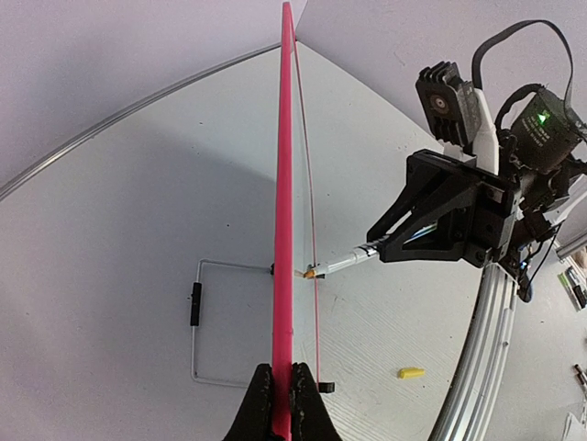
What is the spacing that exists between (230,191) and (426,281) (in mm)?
364

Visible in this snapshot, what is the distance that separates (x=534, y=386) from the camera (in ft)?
1.439

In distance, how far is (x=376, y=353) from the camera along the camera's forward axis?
0.402 meters

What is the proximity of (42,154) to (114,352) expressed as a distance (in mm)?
340

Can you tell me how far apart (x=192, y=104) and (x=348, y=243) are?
1.242 feet

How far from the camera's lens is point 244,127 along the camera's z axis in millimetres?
553

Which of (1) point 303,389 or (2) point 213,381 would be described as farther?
(2) point 213,381

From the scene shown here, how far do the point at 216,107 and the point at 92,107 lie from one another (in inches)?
9.17

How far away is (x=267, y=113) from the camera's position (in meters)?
0.593

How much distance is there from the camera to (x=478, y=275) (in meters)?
0.550

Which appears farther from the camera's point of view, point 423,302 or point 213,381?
point 423,302

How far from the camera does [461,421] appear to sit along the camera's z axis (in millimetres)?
364

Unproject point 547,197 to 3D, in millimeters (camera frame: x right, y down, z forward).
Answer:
(266, -18, 240)

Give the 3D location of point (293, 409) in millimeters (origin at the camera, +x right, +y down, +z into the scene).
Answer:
(2, 50, 69)

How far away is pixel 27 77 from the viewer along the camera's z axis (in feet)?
0.970

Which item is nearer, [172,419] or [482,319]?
[172,419]

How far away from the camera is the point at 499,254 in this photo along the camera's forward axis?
7.98 inches
